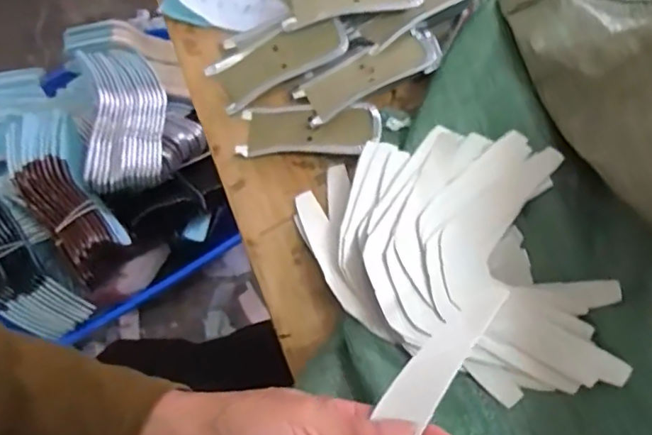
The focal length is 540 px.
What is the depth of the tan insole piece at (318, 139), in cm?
45.0
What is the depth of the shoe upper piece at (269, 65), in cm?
45.8
